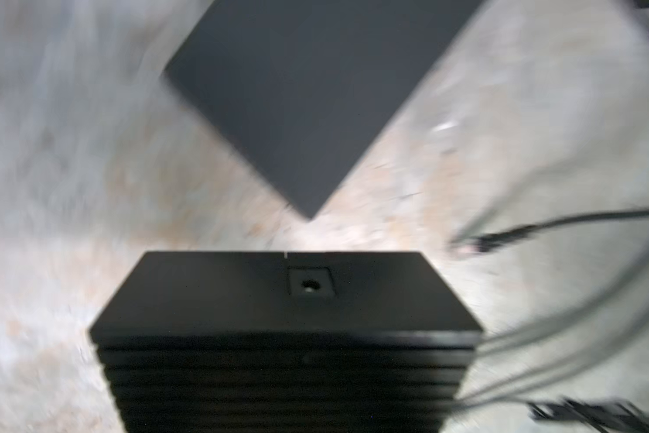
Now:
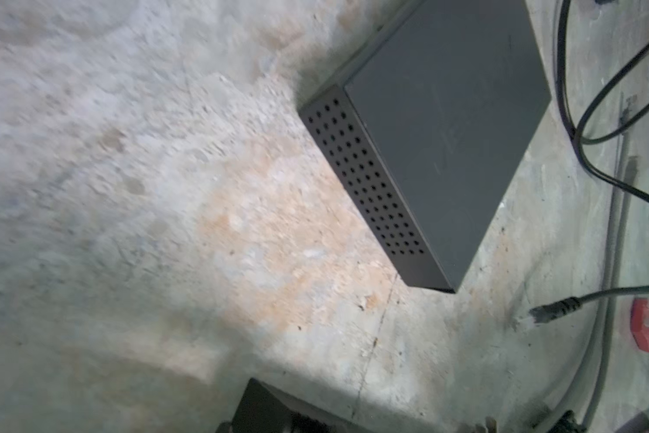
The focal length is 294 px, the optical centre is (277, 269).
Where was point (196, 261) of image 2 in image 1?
[107, 206]
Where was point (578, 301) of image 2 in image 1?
[535, 228]
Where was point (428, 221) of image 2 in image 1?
[270, 164]
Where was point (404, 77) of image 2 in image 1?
[230, 46]
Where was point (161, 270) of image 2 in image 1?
[87, 213]
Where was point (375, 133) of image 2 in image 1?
[201, 104]
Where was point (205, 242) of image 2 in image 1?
[111, 194]
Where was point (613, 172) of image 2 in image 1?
out of view
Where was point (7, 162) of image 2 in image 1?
[1, 163]
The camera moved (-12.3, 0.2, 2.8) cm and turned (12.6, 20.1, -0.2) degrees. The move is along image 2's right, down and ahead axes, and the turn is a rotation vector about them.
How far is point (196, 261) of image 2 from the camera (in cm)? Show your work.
Same point in image 1: (107, 206)
Lens distortion: small
With the camera's turn undone = (107, 206) rotated by (-12.6, -20.1, 0.2) degrees = (-66, 261)
Parallax in x = -66 − 196 = -262 px
Pixels from centre = -66 − 277 = -343 px
Depth = (focal length × move right − pixels from centre × move ahead) ÷ parallax = (294 × (-12.3) − (-343) × 2.8) ÷ (-262) = (-3616.2 − (-960.4)) ÷ (-262) = -2655.8 ÷ (-262) = 10.1 cm
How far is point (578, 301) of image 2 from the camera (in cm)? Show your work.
Same point in image 1: (535, 228)
Lens distortion: small
With the camera's turn undone = (535, 228) rotated by (-12.6, -20.1, 0.2) degrees = (390, 296)
Parallax in x = 390 − 578 = -188 px
Pixels from centre = 390 − 277 = 113 px
Depth = (focal length × move right − pixels from centre × move ahead) ÷ parallax = (294 × (-12.3) − 113 × 2.8) ÷ (-188) = (-3616.2 − 316.4) ÷ (-188) = -3932.6 ÷ (-188) = 20.9 cm
